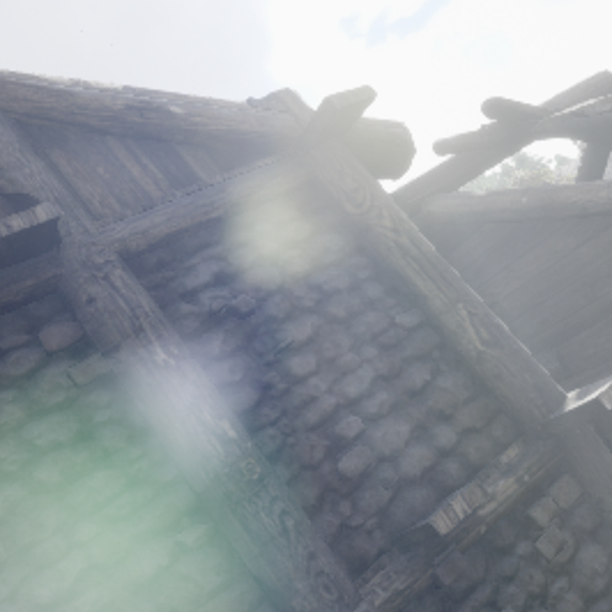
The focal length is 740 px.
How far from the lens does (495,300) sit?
999 centimetres

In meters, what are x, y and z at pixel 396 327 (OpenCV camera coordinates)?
(0.68, 0.17, 5.75)

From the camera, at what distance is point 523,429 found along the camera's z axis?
18.8 feet

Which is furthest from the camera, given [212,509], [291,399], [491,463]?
[491,463]

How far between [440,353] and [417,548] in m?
1.59

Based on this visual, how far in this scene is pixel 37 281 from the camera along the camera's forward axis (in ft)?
15.0

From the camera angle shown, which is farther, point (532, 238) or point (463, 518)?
point (532, 238)

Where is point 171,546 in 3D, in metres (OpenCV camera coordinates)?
(-0.80, 1.40, 4.24)

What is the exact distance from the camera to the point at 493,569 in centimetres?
504

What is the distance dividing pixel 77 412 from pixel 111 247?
1.18 meters

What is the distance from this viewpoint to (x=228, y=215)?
5566 mm

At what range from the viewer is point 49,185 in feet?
16.2

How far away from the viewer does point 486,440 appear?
5.56 m

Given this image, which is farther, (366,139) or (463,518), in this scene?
(366,139)

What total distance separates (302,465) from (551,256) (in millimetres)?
5446

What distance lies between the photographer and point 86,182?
17.2 feet

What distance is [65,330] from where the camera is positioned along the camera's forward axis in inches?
180

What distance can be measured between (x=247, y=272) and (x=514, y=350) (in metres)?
2.14

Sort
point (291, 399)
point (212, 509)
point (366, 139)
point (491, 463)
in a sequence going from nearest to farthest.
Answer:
point (212, 509) < point (291, 399) < point (491, 463) < point (366, 139)

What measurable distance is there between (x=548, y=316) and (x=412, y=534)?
5.57 metres

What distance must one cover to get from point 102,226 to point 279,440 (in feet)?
6.24

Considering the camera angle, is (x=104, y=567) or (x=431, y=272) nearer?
(x=104, y=567)

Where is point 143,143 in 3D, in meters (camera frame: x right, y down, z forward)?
(-1.28, -1.27, 5.65)
